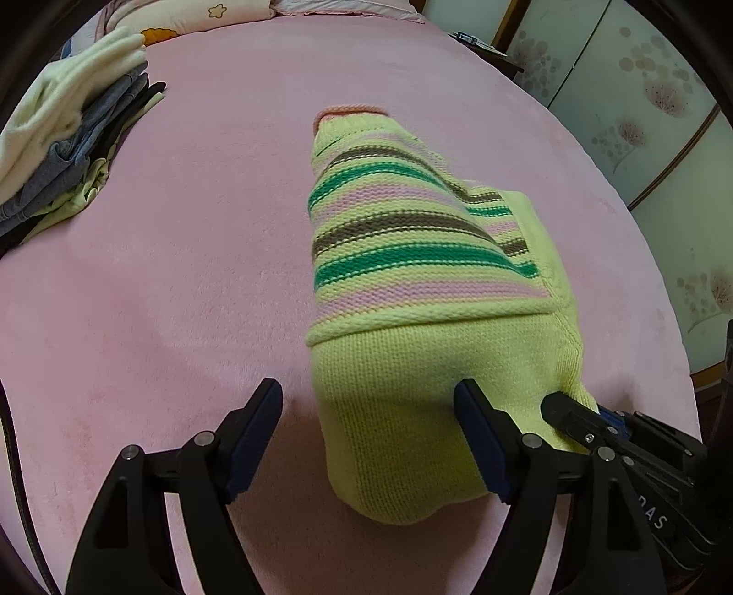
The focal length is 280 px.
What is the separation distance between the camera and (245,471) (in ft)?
0.221

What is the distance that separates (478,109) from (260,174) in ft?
0.991

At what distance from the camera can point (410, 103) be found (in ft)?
0.786

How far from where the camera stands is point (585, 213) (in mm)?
216

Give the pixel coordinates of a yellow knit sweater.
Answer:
(412,283)

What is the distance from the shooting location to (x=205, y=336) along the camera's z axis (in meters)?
0.106

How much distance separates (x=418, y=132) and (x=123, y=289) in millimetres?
247

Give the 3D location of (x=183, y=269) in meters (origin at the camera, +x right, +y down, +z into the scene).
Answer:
(-0.090, -0.020, 0.117)

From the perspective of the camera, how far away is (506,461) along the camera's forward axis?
62 millimetres

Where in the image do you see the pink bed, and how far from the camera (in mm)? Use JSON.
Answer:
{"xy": [183, 273], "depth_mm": 117}

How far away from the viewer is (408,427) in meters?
0.093

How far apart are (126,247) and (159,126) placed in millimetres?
167

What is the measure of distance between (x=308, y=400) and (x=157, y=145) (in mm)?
242

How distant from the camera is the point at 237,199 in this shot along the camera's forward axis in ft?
0.464

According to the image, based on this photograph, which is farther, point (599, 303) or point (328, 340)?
point (599, 303)

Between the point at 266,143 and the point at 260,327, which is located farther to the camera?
the point at 266,143

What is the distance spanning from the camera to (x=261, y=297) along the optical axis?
11.9 cm

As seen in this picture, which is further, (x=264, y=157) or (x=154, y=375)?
(x=264, y=157)

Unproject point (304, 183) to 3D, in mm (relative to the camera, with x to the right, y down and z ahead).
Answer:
(-37, -76, 155)
